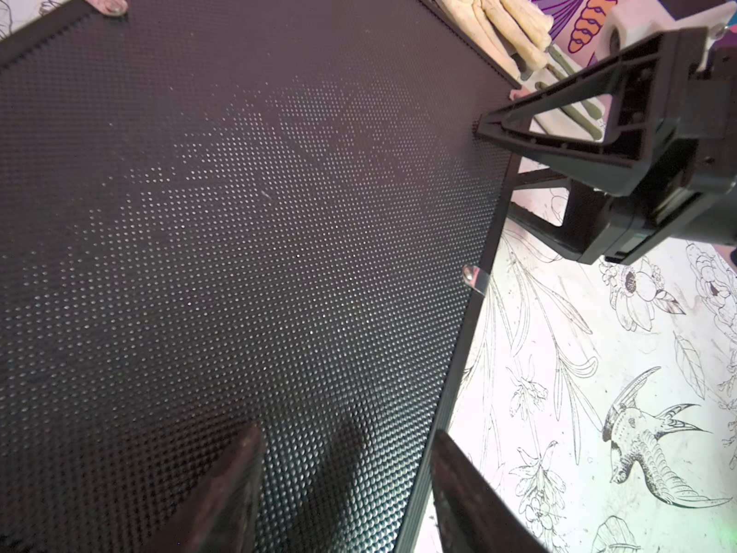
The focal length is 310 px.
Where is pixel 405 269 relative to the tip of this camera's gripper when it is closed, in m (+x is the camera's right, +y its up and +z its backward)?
(0.025, 0.052, -0.063)

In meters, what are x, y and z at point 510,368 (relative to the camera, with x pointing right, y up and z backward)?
(0.099, -0.060, -0.226)

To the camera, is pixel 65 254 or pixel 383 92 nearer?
pixel 65 254

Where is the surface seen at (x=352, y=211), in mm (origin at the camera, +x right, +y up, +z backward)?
(-9, 30, -150)

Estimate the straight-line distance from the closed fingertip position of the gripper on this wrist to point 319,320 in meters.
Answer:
0.048

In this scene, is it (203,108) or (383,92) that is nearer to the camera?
(203,108)

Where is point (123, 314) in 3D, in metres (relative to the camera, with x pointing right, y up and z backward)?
(-0.084, -0.012, -0.100)

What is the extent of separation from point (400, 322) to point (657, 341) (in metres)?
0.302

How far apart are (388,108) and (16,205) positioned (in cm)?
16.9

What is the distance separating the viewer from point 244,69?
146mm

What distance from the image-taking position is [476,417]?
8.01 inches

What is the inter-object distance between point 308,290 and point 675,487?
33.6cm

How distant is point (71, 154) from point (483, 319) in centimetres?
23.5

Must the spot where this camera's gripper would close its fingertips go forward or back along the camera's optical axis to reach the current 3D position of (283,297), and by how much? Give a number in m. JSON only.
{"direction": "forward", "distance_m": 0.029}

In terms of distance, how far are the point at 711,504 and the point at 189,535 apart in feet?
1.336

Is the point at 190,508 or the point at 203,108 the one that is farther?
the point at 203,108

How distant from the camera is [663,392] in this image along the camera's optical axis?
11.56 inches

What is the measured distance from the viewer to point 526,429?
0.721ft

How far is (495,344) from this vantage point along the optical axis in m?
0.226

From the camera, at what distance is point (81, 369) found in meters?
0.092

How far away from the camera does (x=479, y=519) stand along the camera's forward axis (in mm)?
65

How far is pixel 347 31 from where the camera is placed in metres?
0.182

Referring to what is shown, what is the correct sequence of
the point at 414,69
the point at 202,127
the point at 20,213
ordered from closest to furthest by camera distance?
the point at 20,213, the point at 202,127, the point at 414,69

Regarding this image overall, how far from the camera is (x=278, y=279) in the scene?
0.413 ft

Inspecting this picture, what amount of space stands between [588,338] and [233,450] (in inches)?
11.42

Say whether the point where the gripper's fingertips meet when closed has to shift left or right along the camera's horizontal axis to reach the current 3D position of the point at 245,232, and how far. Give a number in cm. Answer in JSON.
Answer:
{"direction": "left", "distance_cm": 4.5}

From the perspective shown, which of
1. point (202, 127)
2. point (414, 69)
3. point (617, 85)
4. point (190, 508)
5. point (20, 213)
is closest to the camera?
point (190, 508)
